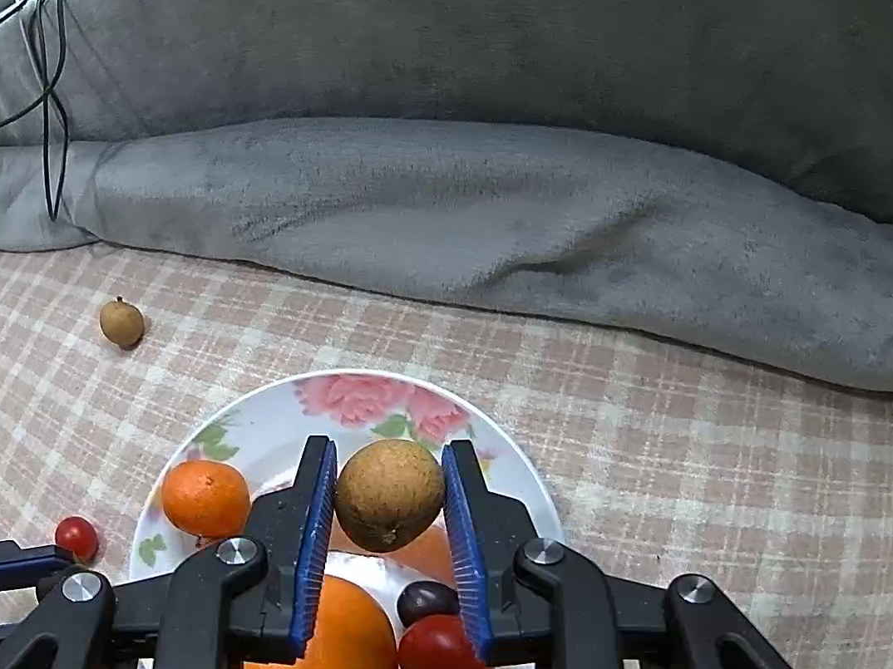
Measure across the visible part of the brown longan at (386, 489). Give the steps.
Physical span: about 2.5 cm
Edge pixels: (359, 448), (418, 537)
Span in pixels = sqrt((418 - 359)^2 + (537 - 448)^2) = 107 px
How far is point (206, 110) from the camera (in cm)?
28.7
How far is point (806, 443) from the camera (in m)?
0.175
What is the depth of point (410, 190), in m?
0.244
